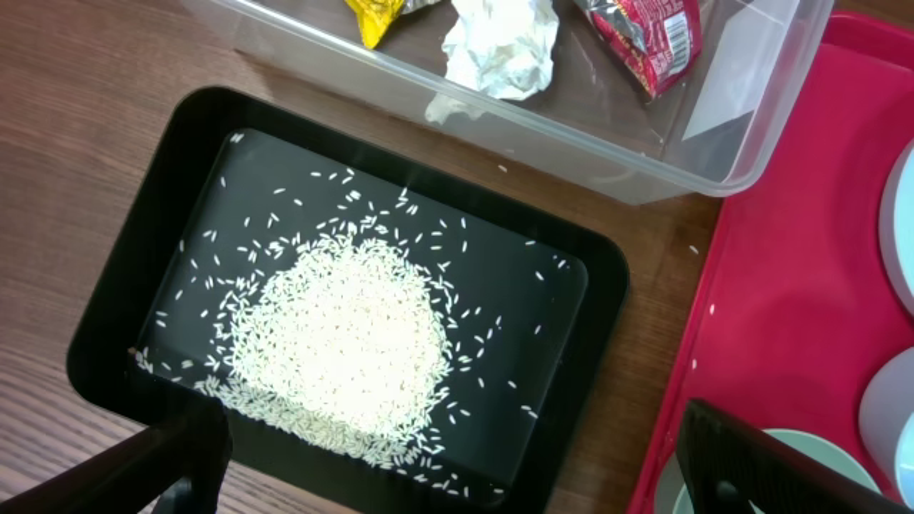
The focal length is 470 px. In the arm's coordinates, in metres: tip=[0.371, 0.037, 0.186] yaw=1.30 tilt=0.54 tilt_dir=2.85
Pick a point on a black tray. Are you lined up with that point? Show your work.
Black tray: at (130, 314)
Going straight down, the gripper lands at: (450, 339)
Gap right in the picture: about -0.187 m
Gap up in the picture: about 0.013 m
Picture right, in the arm's axes = (cos(yaw), sin(yaw)) = (cos(1.30), sin(1.30)) = (0.267, 0.964)
Picture up, in the arm's axes = (-sin(yaw), cos(yaw)) = (-0.964, 0.267)
Move = gap right * picture right + gap up * picture up = -0.187 * (0.267, 0.964) + 0.013 * (-0.964, 0.267) = (-0.062, -0.177) m
Target = tip + move = (0.371, 0.037) + (-0.062, -0.177) = (0.309, -0.140) m
Length of the move = sqrt((-0.062)^2 + (-0.177)^2) = 0.188 m
Lined up (within 0.02 m)? 0.188 >= 0.02, so no
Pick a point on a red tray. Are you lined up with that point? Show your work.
Red tray: at (800, 287)
Going straight down, the gripper lands at: (450, 339)
Gap right in the picture: about 0.224 m
Gap up in the picture: about 0.034 m
Picture right, in the arm's axes = (cos(yaw), sin(yaw)) = (cos(1.30), sin(1.30)) = (0.267, 0.964)
Picture up, in the arm's axes = (-sin(yaw), cos(yaw)) = (-0.964, 0.267)
Move = gap right * picture right + gap up * picture up = 0.224 * (0.267, 0.964) + 0.034 * (-0.964, 0.267) = (0.027, 0.225) m
Target = tip + move = (0.371, 0.037) + (0.027, 0.225) = (0.398, 0.262) m
Length of the move = sqrt(0.027^2 + 0.225^2) = 0.227 m
Lined up (within 0.02 m)? 0.227 >= 0.02, so no
